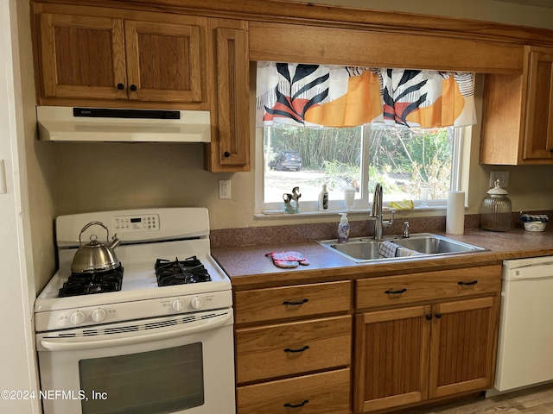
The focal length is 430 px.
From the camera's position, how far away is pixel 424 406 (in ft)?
7.83

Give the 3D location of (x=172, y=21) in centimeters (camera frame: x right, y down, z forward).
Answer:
(-47, -85, 196)

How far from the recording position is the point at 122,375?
172 cm

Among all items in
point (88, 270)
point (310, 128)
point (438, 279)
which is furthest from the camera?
point (310, 128)

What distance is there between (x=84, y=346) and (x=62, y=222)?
0.71 m

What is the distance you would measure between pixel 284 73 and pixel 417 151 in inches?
42.6

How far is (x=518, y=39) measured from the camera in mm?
2531

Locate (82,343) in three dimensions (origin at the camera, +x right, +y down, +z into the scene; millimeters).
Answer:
(-718, 507, 1593)

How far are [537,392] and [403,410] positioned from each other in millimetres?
877

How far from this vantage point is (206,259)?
222cm

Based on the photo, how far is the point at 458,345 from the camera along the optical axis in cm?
229

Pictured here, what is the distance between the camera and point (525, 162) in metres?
2.70

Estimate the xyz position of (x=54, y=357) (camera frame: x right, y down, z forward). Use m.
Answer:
(-0.83, 0.57, 1.62)

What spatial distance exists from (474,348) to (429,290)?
0.49 meters

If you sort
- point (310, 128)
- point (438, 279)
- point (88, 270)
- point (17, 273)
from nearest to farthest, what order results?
point (17, 273) → point (88, 270) → point (438, 279) → point (310, 128)

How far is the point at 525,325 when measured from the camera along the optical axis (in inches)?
93.3

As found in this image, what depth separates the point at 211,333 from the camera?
181 cm

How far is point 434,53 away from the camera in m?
2.40

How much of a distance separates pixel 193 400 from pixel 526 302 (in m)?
1.82

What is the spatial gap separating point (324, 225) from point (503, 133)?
130 centimetres

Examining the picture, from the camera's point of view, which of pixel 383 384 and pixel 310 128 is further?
pixel 310 128

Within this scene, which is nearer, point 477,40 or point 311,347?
point 311,347

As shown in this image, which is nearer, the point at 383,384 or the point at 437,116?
the point at 383,384
